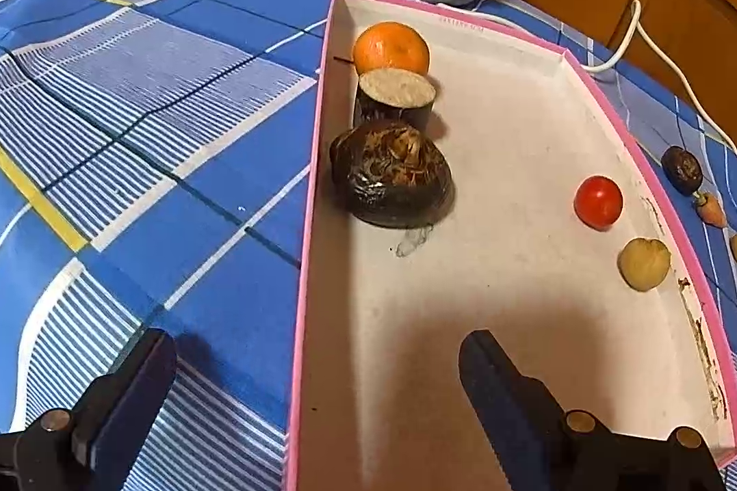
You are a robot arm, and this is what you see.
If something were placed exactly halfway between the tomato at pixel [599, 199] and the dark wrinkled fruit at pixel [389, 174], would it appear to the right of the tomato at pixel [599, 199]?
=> no
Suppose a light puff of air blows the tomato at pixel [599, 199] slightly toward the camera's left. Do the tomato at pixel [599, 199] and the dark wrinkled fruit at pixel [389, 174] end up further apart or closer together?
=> closer together
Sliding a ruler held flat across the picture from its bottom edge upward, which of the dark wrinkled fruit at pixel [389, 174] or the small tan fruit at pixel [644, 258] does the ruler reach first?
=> the small tan fruit
